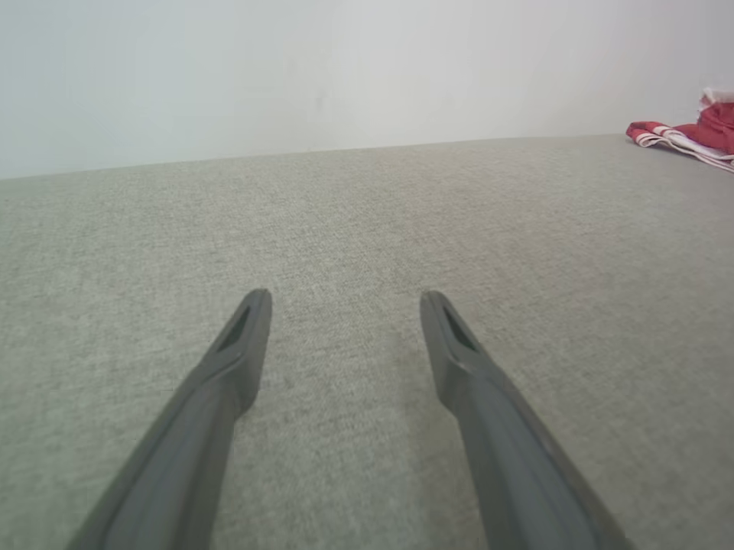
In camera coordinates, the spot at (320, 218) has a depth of 0.177m.
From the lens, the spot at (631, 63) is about 0.652m away.
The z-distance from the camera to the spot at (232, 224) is 0.165m.
